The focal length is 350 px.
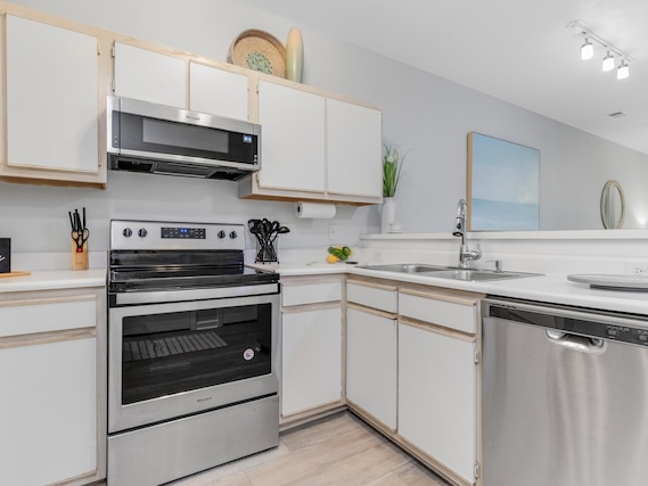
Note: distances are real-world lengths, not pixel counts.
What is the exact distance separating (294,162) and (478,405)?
1.65 m

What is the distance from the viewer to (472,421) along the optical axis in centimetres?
142

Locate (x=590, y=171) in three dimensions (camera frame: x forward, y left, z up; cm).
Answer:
(518, -385, 104)

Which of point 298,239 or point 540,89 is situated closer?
point 298,239

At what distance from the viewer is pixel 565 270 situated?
5.39 ft

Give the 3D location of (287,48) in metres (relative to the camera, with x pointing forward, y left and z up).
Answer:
(2.41, 0.26, 1.35)

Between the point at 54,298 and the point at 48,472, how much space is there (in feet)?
2.29

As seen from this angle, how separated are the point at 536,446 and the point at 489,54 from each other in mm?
3080

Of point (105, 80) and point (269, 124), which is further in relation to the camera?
point (269, 124)

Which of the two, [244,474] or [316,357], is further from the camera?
[316,357]

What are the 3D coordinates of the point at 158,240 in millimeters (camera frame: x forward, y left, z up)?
(2010, 971, 13)

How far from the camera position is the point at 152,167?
1926mm

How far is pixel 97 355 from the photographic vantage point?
144 centimetres

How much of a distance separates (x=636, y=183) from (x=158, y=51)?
7.46 m

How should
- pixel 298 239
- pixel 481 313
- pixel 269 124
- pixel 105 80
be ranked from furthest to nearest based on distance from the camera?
1. pixel 298 239
2. pixel 269 124
3. pixel 105 80
4. pixel 481 313

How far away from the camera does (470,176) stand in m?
3.65

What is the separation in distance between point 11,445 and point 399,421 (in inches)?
65.0

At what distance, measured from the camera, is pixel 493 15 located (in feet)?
8.39

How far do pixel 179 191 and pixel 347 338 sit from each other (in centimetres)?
140

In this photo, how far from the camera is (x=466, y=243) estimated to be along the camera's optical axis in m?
2.04

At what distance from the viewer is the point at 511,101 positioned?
410 centimetres

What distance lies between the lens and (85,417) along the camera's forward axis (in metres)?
1.42

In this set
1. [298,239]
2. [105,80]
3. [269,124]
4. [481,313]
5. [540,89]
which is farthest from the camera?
[540,89]
